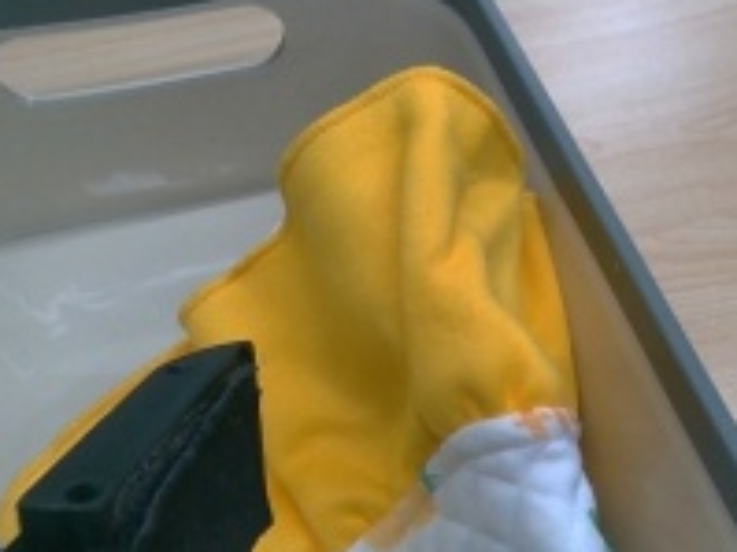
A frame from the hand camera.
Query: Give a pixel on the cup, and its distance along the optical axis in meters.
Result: I don't see any cup in this image.
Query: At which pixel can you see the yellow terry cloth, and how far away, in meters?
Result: x=420, y=305, 0.153 m
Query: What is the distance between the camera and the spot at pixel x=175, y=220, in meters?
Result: Its depth is about 0.298 m.
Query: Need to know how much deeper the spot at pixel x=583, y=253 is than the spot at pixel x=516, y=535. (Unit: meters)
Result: The spot at pixel x=583, y=253 sits 0.050 m further back.
